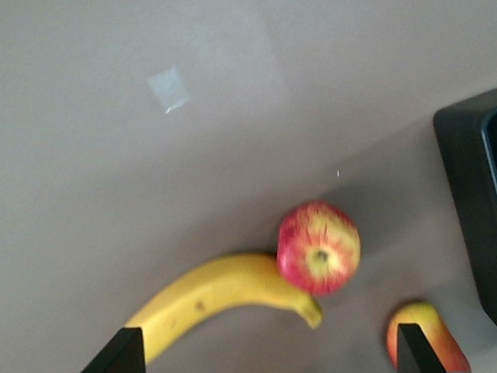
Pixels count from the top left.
Input: To push the banana @ 210,301 away from the apple @ 319,248, should I put my hand on the left or right side of the banana @ 210,301, as seen from the camera?
Output: right
Input: Packing a shelf left to right in the order shown in the photo, does the banana @ 210,301 go in after or before the apple @ 319,248?
Output: before
